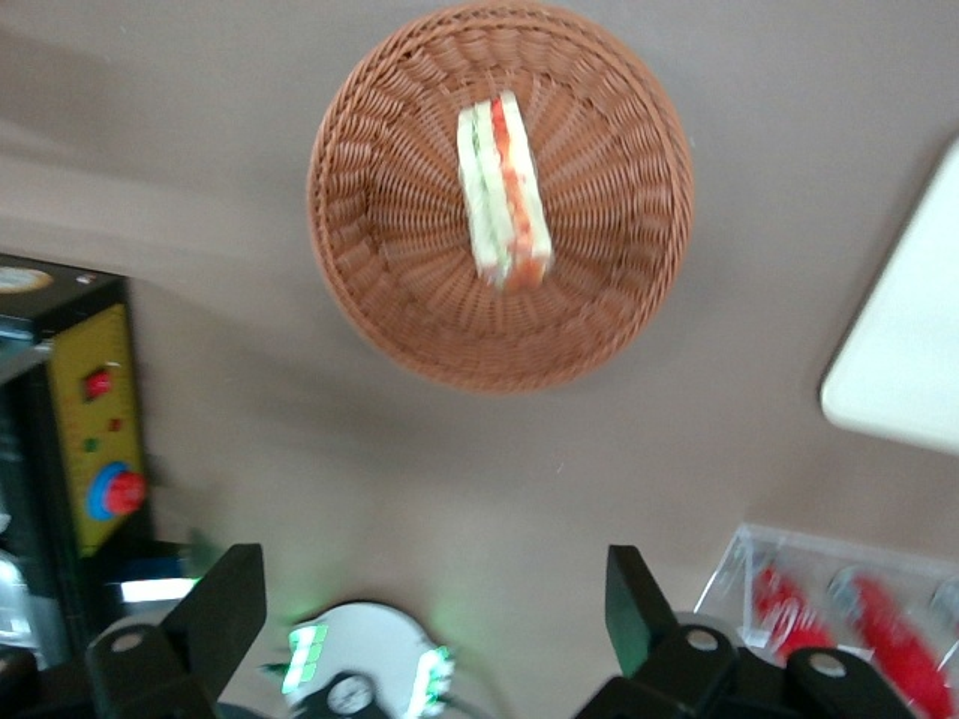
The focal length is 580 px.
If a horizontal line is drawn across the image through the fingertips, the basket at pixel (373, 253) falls above it.
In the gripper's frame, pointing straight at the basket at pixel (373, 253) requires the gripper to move up.
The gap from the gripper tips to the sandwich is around 12 inches.
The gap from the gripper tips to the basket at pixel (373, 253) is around 15 inches.
